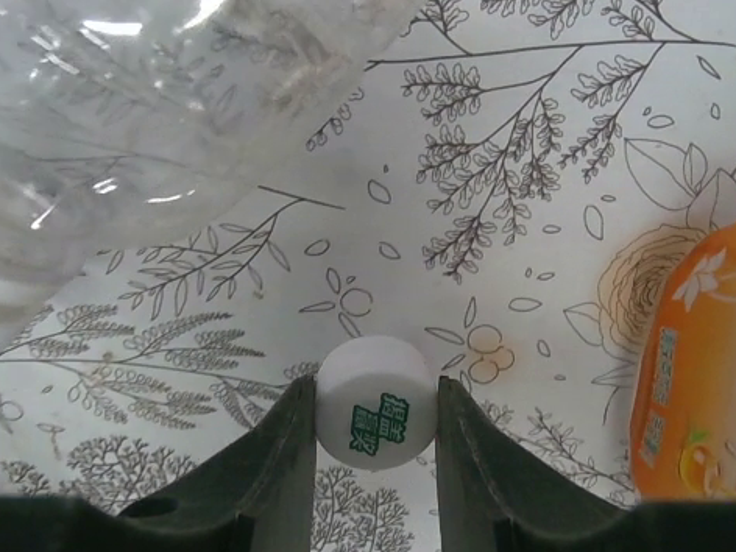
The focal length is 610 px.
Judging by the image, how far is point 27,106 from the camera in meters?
0.12

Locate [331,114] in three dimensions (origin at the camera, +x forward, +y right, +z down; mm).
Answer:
(145, -8, -37)

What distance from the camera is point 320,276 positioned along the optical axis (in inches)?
6.20

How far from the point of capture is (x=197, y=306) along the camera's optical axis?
15.8 centimetres

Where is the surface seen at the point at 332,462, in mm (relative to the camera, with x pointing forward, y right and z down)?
(176, -10, 54)

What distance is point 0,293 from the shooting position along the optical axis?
108 mm

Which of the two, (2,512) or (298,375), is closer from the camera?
(2,512)

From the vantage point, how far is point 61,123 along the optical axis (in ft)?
0.39

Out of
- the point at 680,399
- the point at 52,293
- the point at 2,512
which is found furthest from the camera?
the point at 680,399

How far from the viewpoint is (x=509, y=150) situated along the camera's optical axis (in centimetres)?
15.0

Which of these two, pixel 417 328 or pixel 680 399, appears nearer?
pixel 680 399

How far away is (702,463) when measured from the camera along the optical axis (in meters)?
0.14

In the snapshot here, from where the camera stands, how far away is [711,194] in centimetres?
15.7

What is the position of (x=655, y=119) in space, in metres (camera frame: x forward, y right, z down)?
(0.150, 0.071, -0.039)

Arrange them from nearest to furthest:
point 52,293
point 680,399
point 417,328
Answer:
1. point 52,293
2. point 680,399
3. point 417,328

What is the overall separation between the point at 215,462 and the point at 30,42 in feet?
0.29

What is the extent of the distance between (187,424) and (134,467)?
0.02 metres

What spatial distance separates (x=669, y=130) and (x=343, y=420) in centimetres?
10.7

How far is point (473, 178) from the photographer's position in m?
0.15

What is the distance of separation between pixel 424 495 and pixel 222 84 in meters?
0.13

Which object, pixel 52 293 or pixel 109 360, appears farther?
pixel 109 360

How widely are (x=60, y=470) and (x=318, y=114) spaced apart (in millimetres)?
121

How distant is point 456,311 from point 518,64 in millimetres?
62
